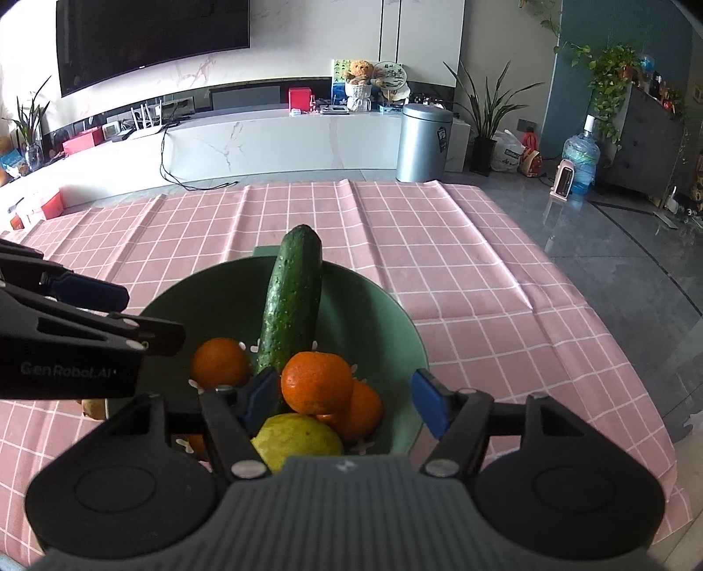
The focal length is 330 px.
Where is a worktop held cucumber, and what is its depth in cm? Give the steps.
Position in the image: (292, 303)
Opposite edges: (280, 372), (305, 225)
Span in the image = √((305 - 280)² + (372 - 225)²) = 149 px
Actual span ≈ 10.1 cm
Depth = focal length · actual span / span in the image = 330 · 10.1 / 149 = 22.4 cm
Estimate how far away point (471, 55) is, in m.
1.477
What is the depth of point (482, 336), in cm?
29.9
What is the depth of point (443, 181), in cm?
163.3
